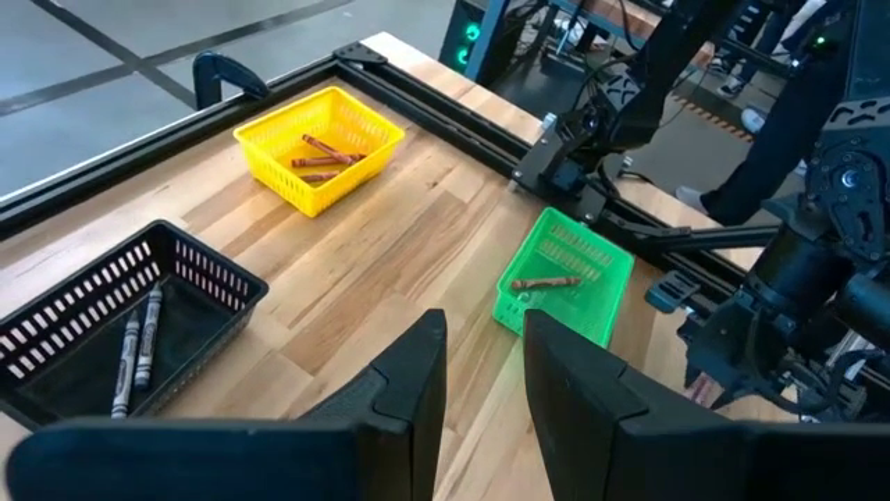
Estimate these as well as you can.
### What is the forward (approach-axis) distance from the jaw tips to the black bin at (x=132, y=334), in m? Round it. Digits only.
0.20

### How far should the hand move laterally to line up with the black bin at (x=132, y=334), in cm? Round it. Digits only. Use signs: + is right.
-25

